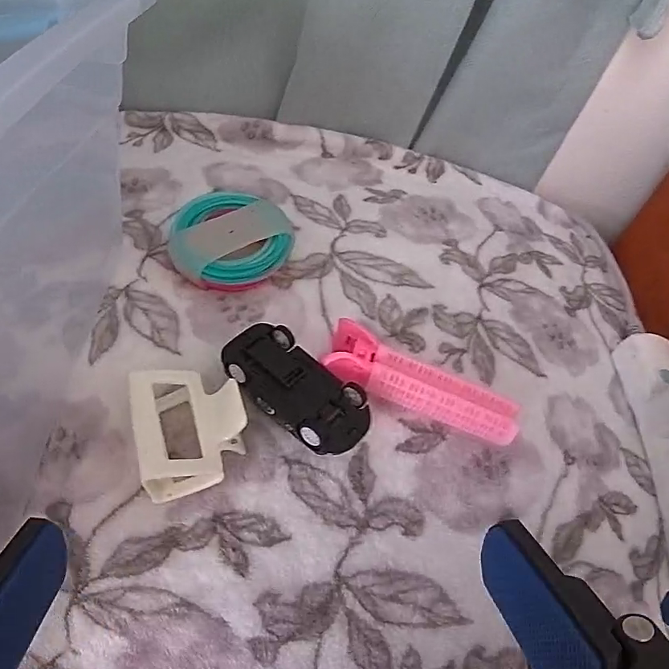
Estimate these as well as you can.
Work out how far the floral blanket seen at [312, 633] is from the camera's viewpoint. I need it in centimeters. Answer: 18.2 cm
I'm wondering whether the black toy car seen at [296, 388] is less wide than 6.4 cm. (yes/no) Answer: yes
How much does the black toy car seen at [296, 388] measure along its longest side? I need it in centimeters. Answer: 7.5 cm
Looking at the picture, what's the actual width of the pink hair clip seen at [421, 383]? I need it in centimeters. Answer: 2.6 cm
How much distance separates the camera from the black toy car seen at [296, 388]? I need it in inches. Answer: 8.6 in
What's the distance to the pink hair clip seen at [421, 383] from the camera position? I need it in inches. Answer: 9.0 in
